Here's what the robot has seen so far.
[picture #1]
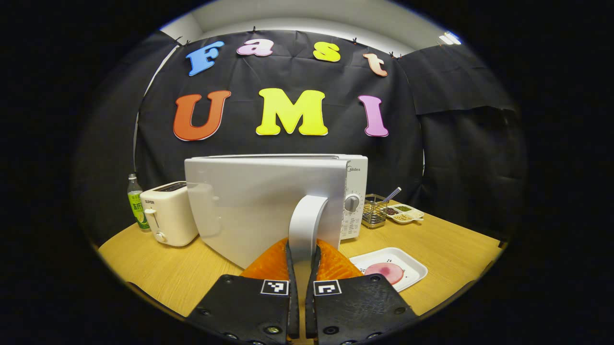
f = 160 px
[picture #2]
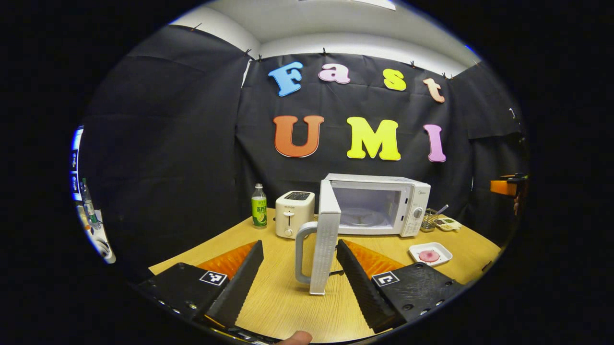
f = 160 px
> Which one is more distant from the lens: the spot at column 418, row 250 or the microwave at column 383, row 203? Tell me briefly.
the microwave at column 383, row 203
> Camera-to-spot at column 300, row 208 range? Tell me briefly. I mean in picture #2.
It's 18.7 inches away.
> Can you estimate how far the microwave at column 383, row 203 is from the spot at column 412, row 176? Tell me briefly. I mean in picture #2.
About 14.5 inches, straight-line.
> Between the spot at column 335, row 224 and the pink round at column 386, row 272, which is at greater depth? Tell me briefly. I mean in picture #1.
the pink round at column 386, row 272
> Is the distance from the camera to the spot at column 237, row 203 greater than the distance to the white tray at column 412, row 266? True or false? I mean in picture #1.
False
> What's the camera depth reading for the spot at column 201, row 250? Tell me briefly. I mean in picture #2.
Looks like 12.9 inches.
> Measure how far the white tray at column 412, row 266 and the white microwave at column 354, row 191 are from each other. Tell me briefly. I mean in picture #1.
My estimate is 9.1 inches.
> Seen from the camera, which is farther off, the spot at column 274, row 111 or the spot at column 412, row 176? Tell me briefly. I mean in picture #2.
The farther one is the spot at column 274, row 111.
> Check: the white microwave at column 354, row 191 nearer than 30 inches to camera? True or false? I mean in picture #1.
True
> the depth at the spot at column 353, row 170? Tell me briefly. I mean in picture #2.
Looks like 33.4 inches.
